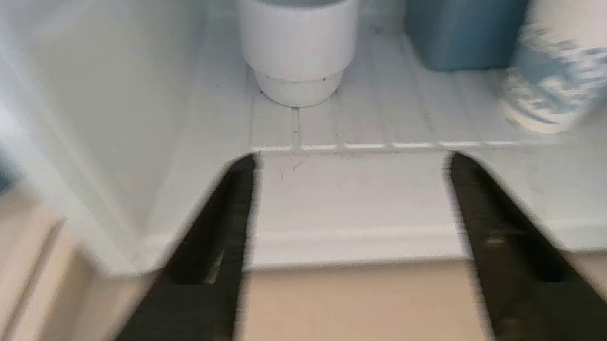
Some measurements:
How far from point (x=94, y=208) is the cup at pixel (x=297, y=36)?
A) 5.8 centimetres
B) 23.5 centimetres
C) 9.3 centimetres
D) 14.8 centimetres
D

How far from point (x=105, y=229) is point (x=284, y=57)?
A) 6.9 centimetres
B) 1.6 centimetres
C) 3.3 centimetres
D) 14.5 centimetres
D

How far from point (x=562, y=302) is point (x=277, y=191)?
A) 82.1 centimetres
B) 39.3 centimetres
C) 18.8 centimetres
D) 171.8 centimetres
C

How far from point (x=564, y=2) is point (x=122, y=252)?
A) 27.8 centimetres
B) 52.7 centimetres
A

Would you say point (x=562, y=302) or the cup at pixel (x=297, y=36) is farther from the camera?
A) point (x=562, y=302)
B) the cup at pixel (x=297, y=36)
B

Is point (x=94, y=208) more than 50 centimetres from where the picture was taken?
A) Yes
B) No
B

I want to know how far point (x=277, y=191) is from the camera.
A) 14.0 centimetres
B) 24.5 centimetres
B

